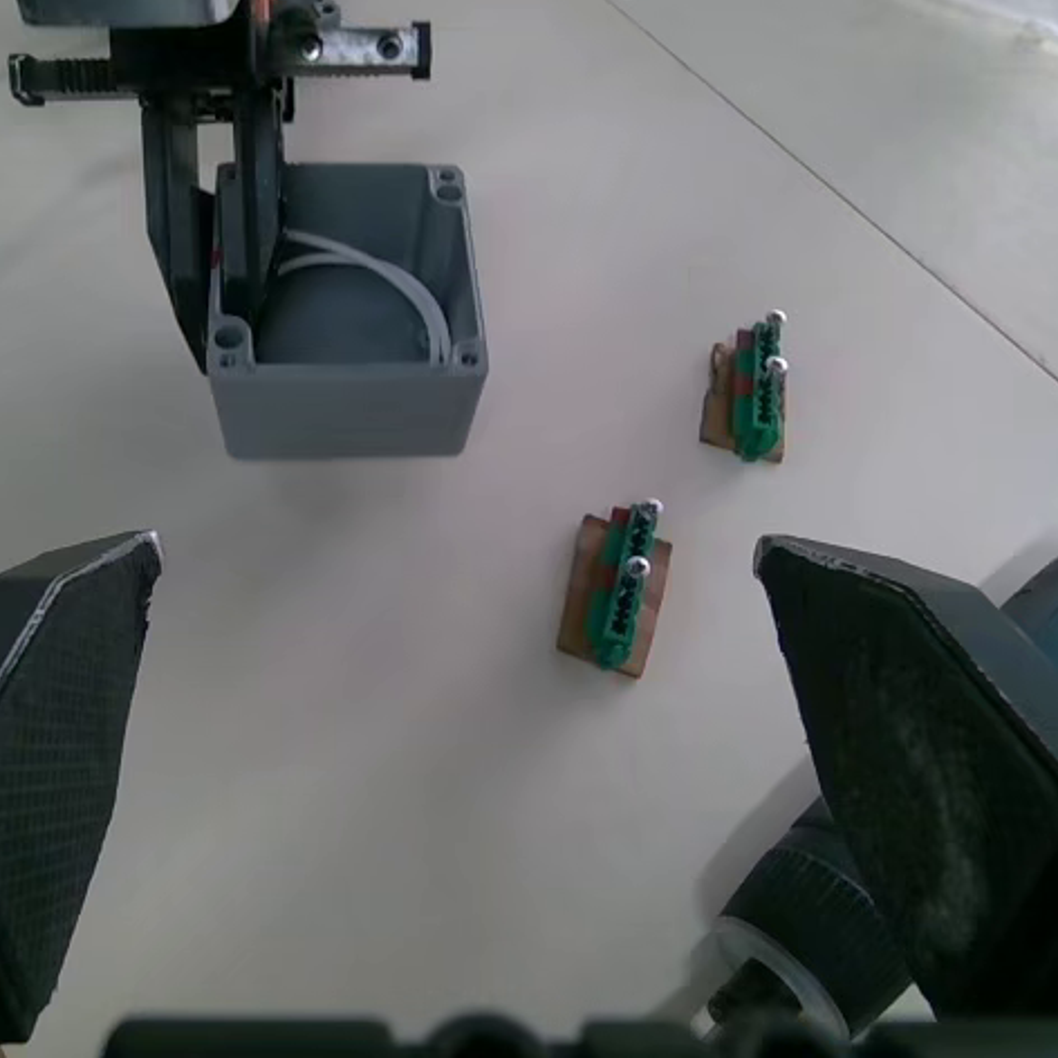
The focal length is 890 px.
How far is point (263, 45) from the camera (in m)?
0.184
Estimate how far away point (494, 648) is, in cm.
24.7
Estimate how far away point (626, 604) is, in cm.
24.3
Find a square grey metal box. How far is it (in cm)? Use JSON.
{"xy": [337, 379], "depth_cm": 18.9}
